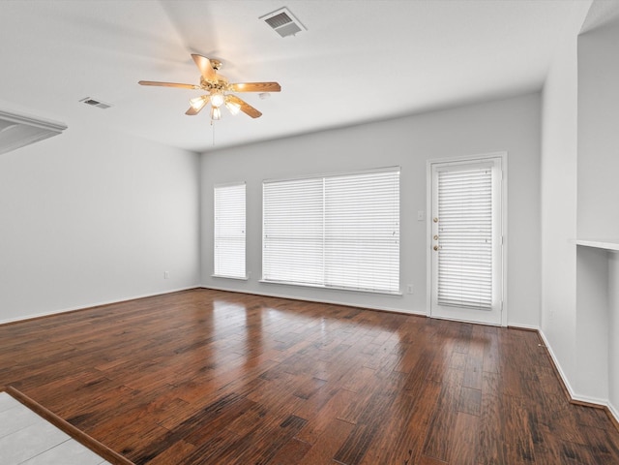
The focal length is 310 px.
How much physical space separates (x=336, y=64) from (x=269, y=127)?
207 cm

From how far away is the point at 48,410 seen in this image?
2004 millimetres

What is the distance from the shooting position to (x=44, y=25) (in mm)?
2477

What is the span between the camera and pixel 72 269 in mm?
4648

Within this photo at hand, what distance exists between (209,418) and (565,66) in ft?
12.1

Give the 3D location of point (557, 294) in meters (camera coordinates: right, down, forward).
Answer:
(2.17, 0.54, 2.75)

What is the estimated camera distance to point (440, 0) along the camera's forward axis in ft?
7.35

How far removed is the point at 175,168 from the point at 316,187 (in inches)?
116

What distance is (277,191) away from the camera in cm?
565

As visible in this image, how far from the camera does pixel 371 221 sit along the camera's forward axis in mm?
4730

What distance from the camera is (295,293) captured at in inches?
214

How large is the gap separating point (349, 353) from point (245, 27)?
296 cm

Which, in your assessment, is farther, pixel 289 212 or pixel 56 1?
pixel 289 212

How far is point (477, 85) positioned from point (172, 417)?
4245 mm

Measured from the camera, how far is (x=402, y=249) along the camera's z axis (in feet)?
14.7

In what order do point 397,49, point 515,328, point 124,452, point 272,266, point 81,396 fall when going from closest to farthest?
1. point 124,452
2. point 81,396
3. point 397,49
4. point 515,328
5. point 272,266

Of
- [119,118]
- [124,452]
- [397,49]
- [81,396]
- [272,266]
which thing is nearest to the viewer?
[124,452]

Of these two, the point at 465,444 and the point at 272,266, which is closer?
the point at 465,444

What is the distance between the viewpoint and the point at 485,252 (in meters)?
3.94

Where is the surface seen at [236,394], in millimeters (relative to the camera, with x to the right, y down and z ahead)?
(-518, 1148, 2230)

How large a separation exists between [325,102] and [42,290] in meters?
4.61

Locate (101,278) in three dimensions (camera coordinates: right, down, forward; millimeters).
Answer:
(-3311, 730, 5000)

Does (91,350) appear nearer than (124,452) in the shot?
No
